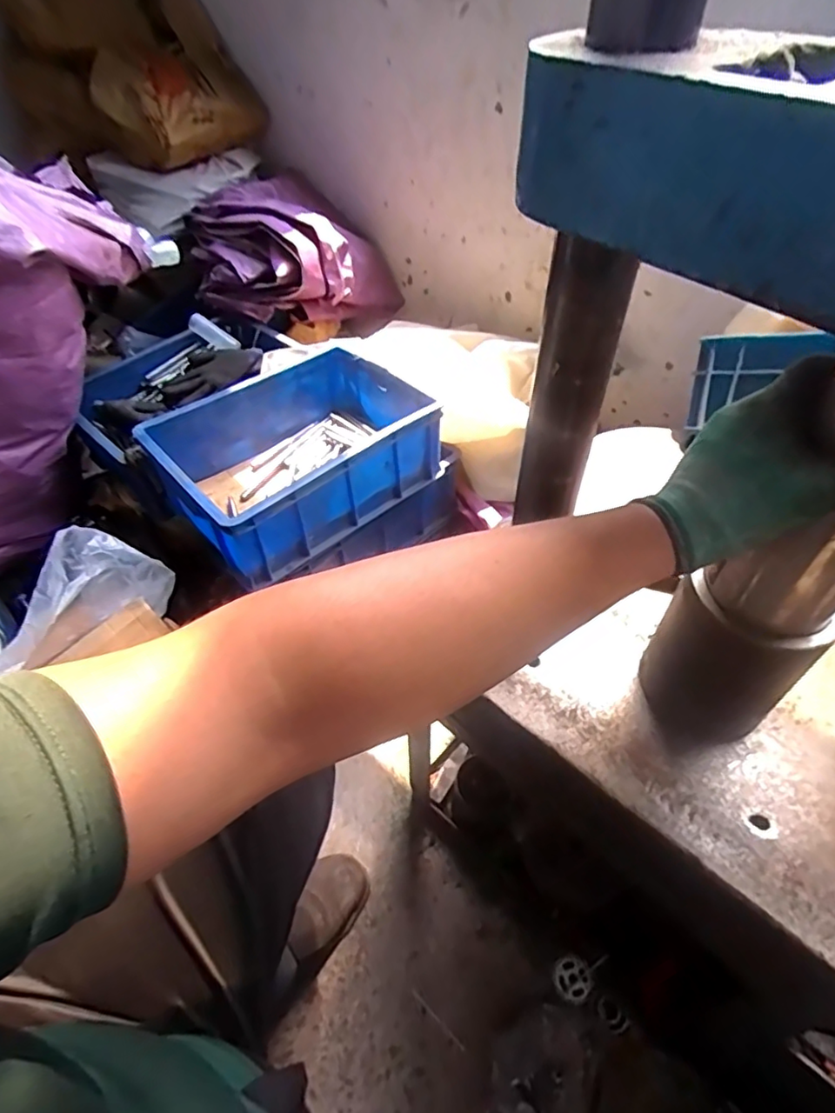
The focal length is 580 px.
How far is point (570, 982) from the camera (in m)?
0.75
